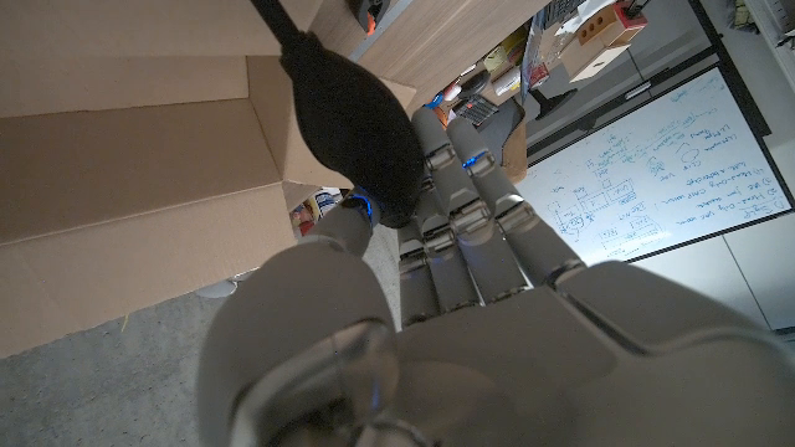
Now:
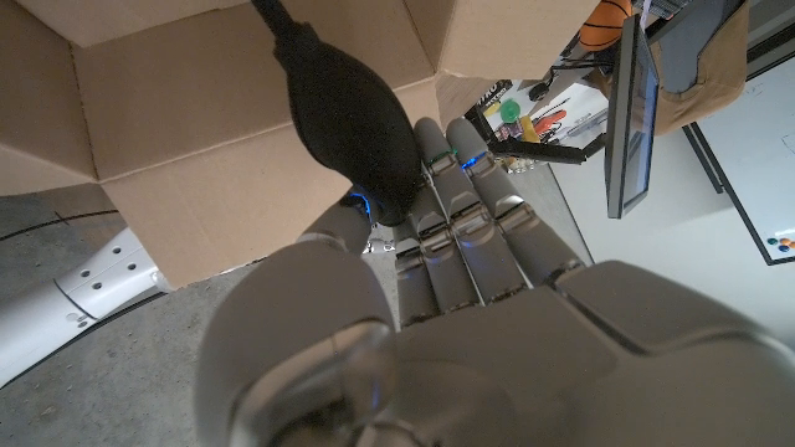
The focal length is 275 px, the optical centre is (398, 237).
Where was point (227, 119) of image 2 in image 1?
[91, 206]
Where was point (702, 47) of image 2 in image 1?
[503, 143]
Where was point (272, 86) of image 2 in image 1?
[140, 180]
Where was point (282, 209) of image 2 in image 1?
[142, 276]
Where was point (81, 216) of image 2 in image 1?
out of view
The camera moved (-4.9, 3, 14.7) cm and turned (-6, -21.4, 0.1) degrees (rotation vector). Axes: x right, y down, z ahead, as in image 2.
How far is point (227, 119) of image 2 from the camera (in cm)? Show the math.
In image 1: (91, 206)
Lens distortion: small, but non-square pixels can throw off triangulation
Estimated depth ≈ 24.5 cm
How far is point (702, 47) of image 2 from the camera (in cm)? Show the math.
In image 1: (503, 143)
Lens distortion: small, but non-square pixels can throw off triangulation
Estimated depth ≈ 115.7 cm
